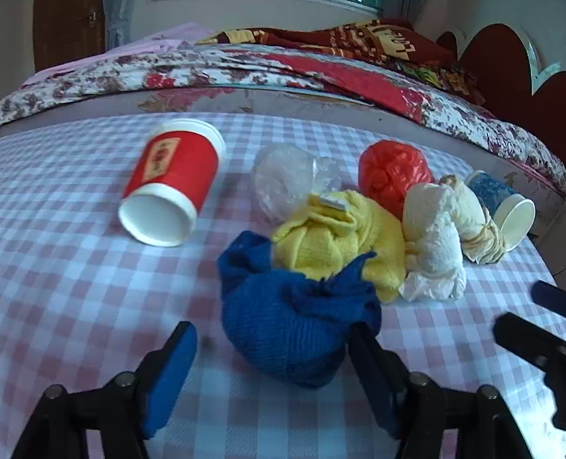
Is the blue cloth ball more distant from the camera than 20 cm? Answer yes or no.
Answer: No
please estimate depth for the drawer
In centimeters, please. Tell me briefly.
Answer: I don't see any drawer in this image.
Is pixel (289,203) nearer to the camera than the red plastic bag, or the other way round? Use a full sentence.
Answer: In the comparison between the red plastic bag and pixel (289,203), the closer to the camera is pixel (289,203).
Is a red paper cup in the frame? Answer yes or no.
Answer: Yes
